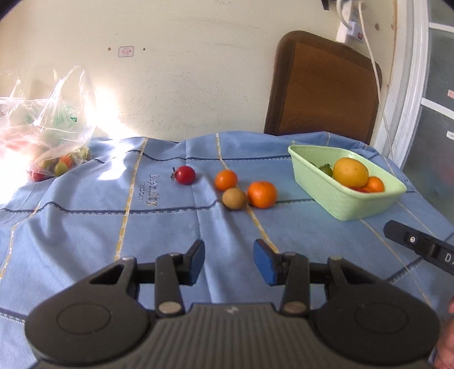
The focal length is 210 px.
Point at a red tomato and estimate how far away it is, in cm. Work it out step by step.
Location: (185, 174)
Endpoints: (178, 167), (191, 183)
Apparent size = sqrt((191 - 178)^2 + (183 - 167)^2) = 21 px
True size ≈ 2.9 cm
Depth = focal length * true size / apparent size = 210 * 2.9 / 21 = 29.0 cm
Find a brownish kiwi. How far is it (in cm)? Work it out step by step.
Location: (234, 199)
Endpoints: (221, 198), (247, 198)
Apparent size = 247 - 221 = 26 px
True size ≈ 3.0 cm
Depth = focal length * true size / apparent size = 210 * 3.0 / 26 = 24.2 cm
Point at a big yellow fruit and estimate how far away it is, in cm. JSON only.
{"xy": [350, 172], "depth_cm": 28.7}
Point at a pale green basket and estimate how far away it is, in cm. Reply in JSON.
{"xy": [326, 196], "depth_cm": 26.2}
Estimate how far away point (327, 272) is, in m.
0.085
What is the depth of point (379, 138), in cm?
56.7
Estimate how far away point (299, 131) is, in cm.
48.8
